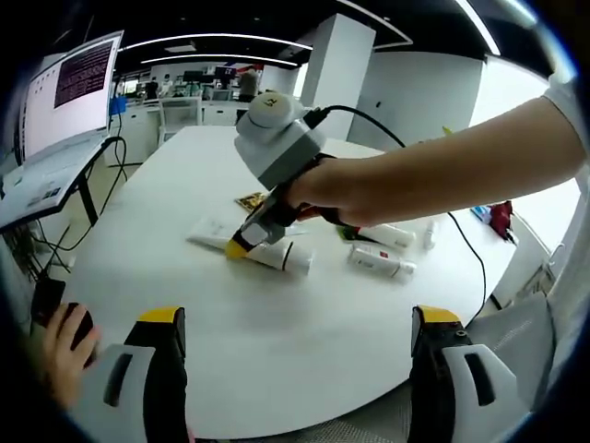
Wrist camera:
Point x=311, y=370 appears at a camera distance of 0.158 meters.
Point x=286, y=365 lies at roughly 0.159 meters from the camera.
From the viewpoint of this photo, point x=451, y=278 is 0.313 meters away.
